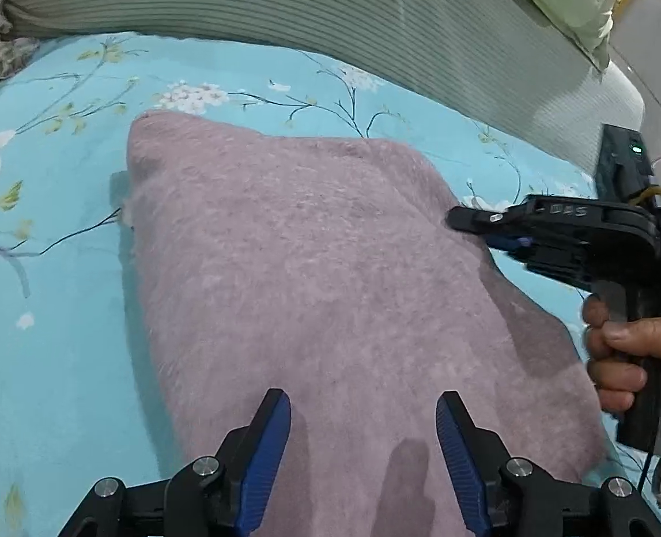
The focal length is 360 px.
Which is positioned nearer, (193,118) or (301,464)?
(301,464)

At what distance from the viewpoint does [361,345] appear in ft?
0.51

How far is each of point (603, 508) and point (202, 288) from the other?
156 mm

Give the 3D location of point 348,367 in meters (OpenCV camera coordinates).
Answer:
(0.007, 0.041, 0.144)

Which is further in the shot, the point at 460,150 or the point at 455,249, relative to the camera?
the point at 460,150

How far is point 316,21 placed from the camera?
0.41 metres

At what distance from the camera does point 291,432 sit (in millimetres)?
119

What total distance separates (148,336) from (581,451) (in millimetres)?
240

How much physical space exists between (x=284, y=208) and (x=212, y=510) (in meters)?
0.16

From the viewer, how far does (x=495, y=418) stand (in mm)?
157

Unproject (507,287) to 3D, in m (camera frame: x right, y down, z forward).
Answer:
(0.120, 0.011, 0.220)

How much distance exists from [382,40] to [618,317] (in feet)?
1.58

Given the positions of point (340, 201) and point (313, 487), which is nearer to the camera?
point (313, 487)

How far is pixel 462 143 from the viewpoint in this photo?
471mm

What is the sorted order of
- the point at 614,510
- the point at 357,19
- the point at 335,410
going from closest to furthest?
the point at 614,510 < the point at 335,410 < the point at 357,19

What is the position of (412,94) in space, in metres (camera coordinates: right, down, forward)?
(0.123, -0.277, 0.504)

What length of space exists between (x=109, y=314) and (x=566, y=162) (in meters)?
0.84

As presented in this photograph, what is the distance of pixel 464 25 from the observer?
444 mm

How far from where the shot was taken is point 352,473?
11.7 cm

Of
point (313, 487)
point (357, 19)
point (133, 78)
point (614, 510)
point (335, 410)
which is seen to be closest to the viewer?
point (614, 510)

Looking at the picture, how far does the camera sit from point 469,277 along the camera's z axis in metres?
0.22

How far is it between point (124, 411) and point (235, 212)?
11.2cm

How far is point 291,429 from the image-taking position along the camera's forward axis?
0.392ft
